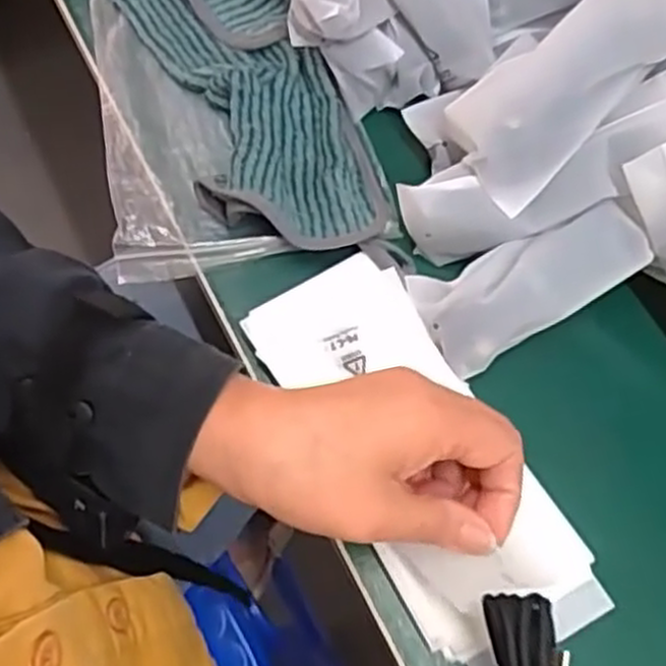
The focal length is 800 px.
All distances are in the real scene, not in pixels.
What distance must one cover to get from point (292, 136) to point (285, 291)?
96 mm

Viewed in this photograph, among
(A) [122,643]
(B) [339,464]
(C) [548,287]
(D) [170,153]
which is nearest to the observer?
(B) [339,464]

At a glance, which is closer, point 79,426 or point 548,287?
point 79,426

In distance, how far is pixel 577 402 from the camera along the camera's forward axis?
1.330 ft

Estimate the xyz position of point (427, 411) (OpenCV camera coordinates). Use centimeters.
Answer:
(3.5, 2.9, 30.8)

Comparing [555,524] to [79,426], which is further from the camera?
[555,524]

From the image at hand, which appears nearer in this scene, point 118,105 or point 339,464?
point 339,464

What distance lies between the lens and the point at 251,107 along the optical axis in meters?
0.426

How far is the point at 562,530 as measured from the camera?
361mm

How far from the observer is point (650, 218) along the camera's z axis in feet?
1.206

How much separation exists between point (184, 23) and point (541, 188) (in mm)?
230

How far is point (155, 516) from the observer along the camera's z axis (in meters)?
0.321

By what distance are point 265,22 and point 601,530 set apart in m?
0.326

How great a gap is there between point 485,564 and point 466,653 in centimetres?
5.1

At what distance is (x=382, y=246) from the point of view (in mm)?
406

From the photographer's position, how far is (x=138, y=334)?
31.4 cm

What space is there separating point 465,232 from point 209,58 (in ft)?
0.597

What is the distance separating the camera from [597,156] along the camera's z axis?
1.236ft

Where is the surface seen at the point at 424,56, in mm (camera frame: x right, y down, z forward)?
(49, -150, 426)

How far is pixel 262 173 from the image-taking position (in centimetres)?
40.0

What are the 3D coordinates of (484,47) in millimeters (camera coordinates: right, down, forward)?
(79, -151, 418)

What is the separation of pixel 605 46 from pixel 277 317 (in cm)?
20.1

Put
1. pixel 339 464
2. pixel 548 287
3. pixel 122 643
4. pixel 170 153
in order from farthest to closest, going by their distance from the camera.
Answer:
pixel 170 153, pixel 548 287, pixel 122 643, pixel 339 464
